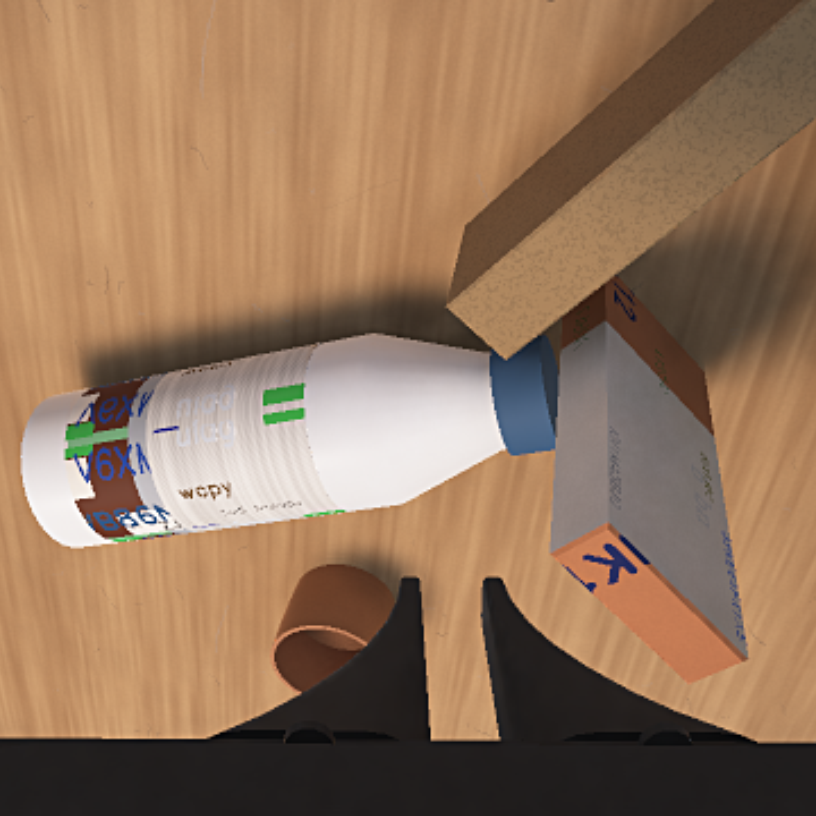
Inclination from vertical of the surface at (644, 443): 0 degrees
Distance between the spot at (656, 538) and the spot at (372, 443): 8.3 cm
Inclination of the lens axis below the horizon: 54 degrees
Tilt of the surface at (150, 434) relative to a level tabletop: 49 degrees
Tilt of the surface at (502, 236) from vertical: 0 degrees
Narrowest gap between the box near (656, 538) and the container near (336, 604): 11.7 cm
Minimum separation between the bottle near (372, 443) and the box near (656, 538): 0.6 cm
